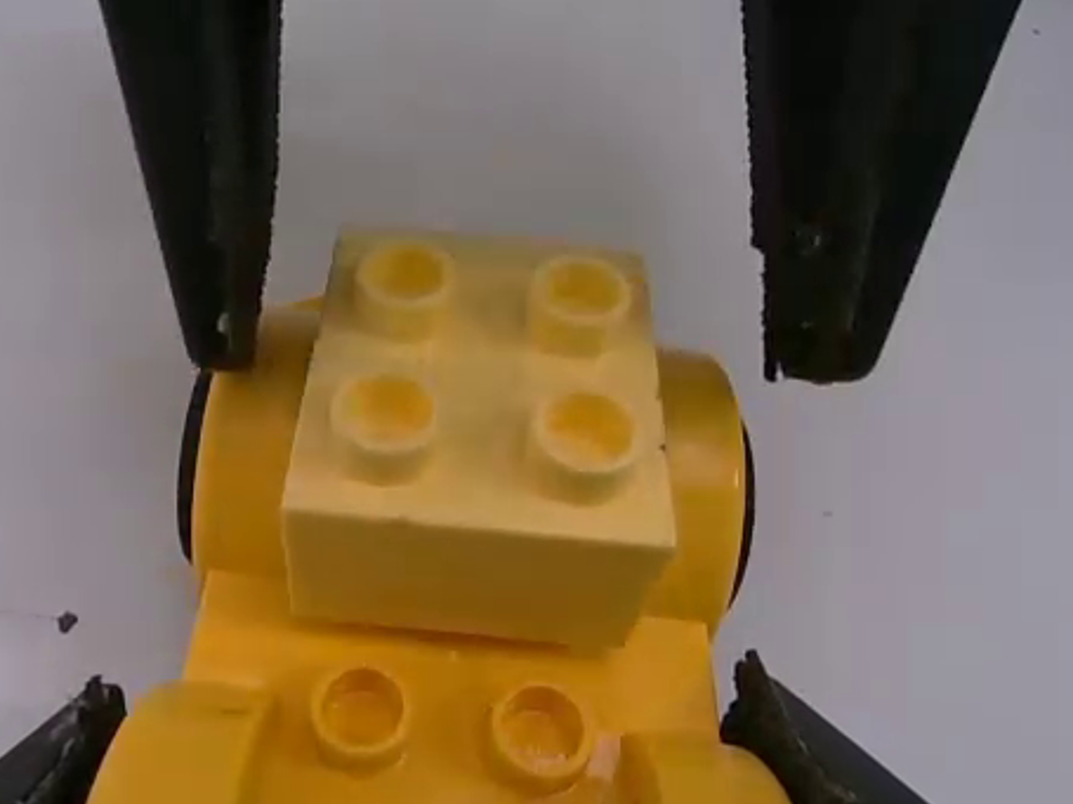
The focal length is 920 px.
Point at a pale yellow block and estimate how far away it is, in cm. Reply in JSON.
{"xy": [479, 470], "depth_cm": 8.0}
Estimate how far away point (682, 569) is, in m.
0.09
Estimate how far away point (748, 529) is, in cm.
10.2
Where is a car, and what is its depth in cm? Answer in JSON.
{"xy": [510, 736], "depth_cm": 8.6}
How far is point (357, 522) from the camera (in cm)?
7.8
